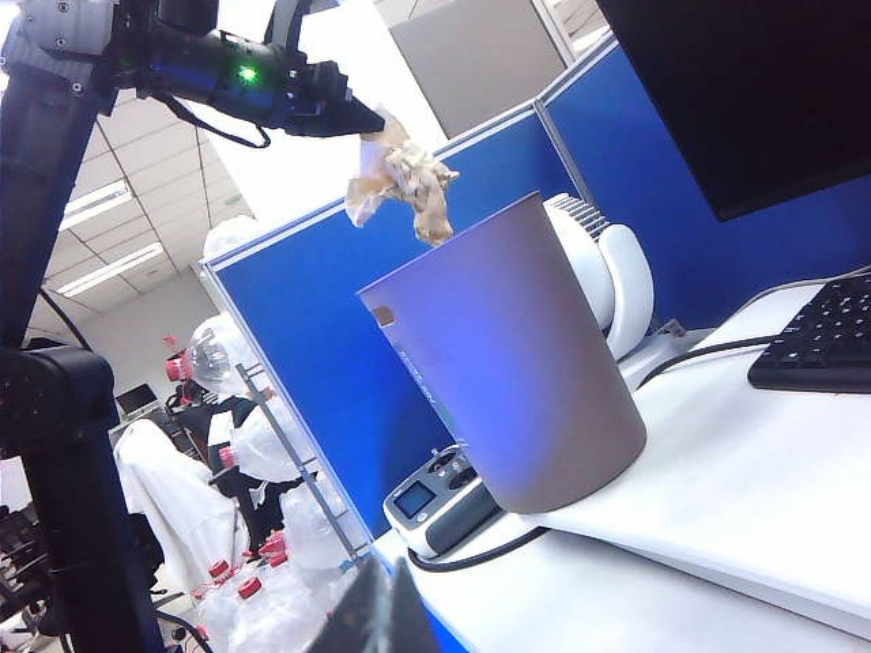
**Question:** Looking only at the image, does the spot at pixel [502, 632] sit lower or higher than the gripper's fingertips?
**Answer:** The spot at pixel [502, 632] is lower in the image.

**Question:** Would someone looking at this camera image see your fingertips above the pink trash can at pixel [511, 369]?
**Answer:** No.

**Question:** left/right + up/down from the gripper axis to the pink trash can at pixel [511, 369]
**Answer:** Shift 5.8 centimetres to the right and 22.3 centimetres down.

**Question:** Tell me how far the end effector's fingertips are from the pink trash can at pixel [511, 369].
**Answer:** It measures 43.1 centimetres.

